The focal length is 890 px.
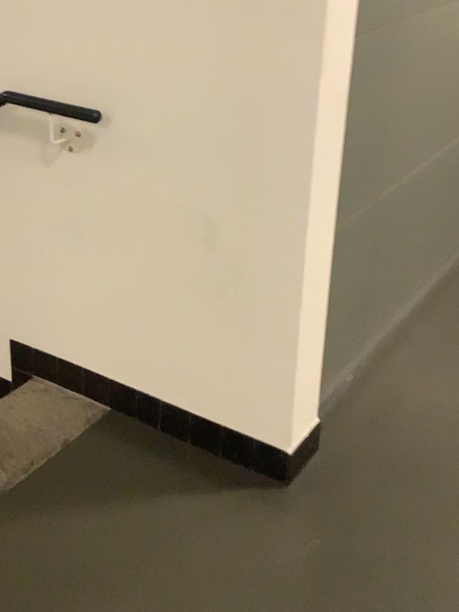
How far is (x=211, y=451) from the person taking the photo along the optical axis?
244 cm

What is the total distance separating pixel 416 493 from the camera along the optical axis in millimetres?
2350

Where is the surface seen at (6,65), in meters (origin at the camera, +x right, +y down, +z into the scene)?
(-0.60, -0.64, 2.33)

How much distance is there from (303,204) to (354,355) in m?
0.87

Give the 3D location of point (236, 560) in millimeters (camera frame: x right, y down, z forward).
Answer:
(14, 572, 2102)

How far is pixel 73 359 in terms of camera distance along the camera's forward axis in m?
2.62

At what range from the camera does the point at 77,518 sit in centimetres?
220

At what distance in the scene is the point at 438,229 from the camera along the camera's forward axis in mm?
3178

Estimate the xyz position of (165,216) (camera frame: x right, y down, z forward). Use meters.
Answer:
(-0.16, -0.22, 2.24)

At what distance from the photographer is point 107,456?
2414 millimetres

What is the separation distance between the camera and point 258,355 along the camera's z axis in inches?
88.2

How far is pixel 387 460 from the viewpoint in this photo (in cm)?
247

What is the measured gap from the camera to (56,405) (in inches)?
102

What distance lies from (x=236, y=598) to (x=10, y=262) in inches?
46.0
